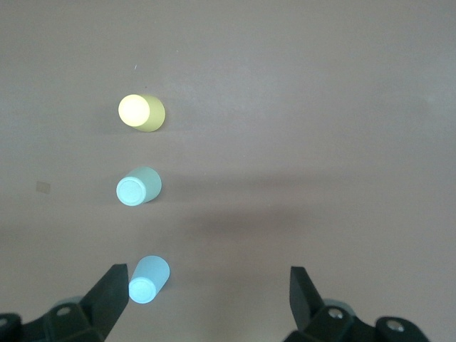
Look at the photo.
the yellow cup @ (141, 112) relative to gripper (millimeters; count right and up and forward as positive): -144, 127, 346
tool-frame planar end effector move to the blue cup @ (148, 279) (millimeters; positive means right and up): -141, -187
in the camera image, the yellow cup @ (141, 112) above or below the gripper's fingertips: above
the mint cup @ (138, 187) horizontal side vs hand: left
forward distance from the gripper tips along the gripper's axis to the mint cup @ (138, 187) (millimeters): 349
